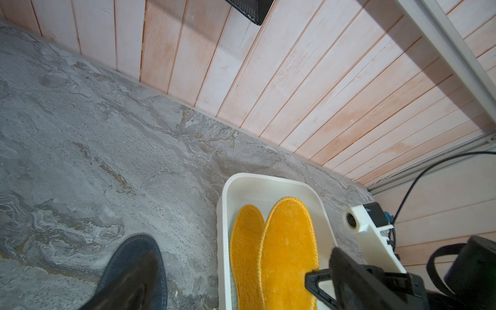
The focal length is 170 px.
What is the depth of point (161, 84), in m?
0.42
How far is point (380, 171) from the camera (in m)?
0.65
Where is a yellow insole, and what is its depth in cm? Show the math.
Pixel: (288, 255)
Endpoints: (258, 253), (317, 253)
Apparent size = 317 - 258 = 59 px
Real size ~ 7.3 cm
Distance = focal length * real size / apparent size = 170 * 7.3 / 59 = 21.0 cm
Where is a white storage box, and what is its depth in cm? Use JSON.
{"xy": [257, 190], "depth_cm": 35.9}
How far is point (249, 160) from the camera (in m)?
0.44
